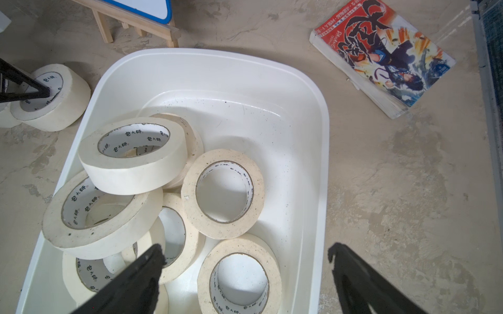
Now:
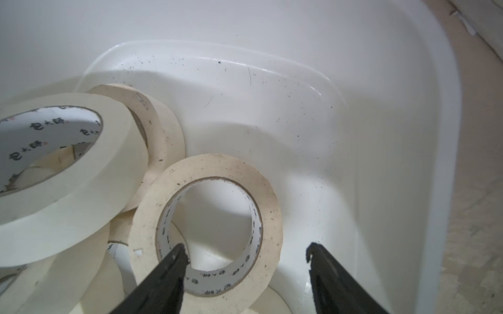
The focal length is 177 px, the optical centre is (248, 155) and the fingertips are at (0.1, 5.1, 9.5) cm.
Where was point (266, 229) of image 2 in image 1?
[255, 189]
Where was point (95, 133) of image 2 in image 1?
[156, 139]
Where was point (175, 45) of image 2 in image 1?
[199, 92]
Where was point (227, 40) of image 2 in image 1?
[230, 91]
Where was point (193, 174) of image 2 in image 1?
[214, 158]
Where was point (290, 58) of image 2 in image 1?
[265, 100]
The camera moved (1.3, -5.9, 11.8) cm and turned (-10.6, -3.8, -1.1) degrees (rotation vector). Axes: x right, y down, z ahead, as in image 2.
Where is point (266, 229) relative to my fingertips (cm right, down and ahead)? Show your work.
Same point in image 1: (255, 189)
Lens distortion: small
Without the rotation = (255, 189) rotated by (10.6, 3.8, 1.1) degrees = (266, 156)
Disparity in y = 156 - 229 = -73 px
Pixels from centre = 156 - 155 = 1 px
Depth = (focal length × move down - pixels from centre × move ahead) / disparity = (177 × (-5.9) - 1 × 11.8) / (-73) = (-1044.3 - 11.8) / (-73) = -1056.1 / (-73) = 14.5 cm
Right of the camera ≈ 1.5 cm
Down from the camera ≈ 5.6 cm
From the fingertips = (right, down, depth) - fingertips = (1.5, 5.6, 14.5) - (0.1, 5.1, 9.5) = (1.4, 0.5, 5.0) cm
Would closing now pinch that exact spot? no
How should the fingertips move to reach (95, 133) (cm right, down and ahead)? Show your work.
Same point in image 1: (156, 139)
Lens distortion: small
Without the rotation = (156, 139) rotated by (10.6, 3.8, 1.1) degrees = (168, 104)
Disparity in x = 168 - 95 = 73 px
Pixels from centre = 168 - 248 = -80 px
Depth = (focal length × move right - pixels from centre × move ahead) / disparity = (177 × 1.3 - (-80) × 11.8) / 73 = (230.1 - (-944)) / 73 = 1174.1 / 73 = 16.1 cm
Right of the camera ≈ -13.9 cm
Down from the camera ≈ -1.8 cm
From the fingertips = (right, down, depth) - fingertips = (-13.9, -1.8, 16.1) - (0.1, 5.1, 9.5) = (-14.0, -6.9, 6.6) cm
Would closing now pinch that exact spot? no
